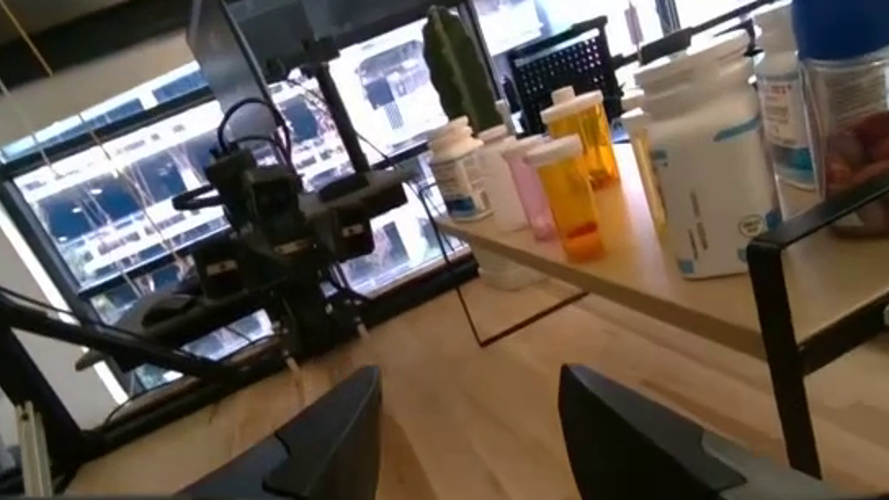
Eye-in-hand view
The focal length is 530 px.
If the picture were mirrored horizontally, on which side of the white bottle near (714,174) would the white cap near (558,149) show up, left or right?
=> right
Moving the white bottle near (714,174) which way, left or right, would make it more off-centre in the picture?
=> right
